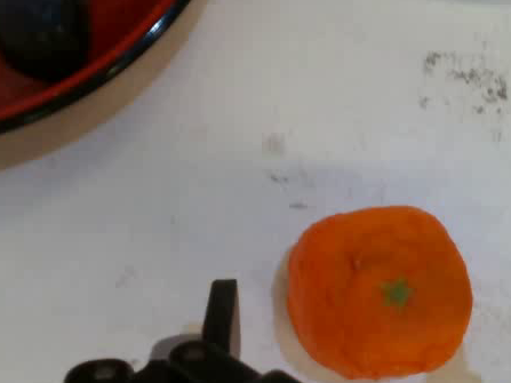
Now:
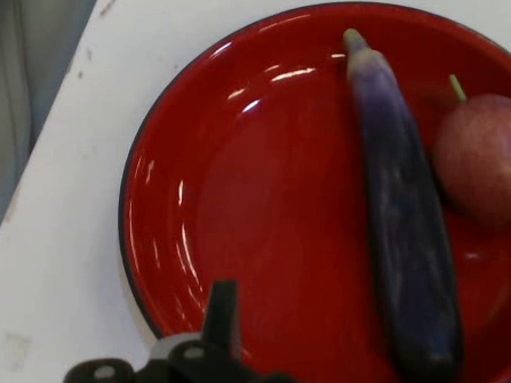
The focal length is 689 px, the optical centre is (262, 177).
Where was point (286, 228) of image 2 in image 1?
out of view
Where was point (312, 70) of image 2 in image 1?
out of view
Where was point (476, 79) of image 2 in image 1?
out of view
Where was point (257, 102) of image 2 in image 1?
out of view
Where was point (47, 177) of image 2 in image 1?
out of view
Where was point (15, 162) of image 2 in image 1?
out of view
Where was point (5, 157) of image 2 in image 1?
out of view
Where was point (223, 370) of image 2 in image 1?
on the gripper
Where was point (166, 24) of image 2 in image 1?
out of view
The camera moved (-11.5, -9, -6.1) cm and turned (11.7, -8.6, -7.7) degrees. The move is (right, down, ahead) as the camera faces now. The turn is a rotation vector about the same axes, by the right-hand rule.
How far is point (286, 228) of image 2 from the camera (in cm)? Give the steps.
Match in image 1: out of view, so can't triangulate
Depth by eye ≈ 39.4 cm
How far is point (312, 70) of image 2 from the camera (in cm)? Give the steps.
Match in image 1: out of view, so can't triangulate
Depth by eye ≈ 43.3 cm
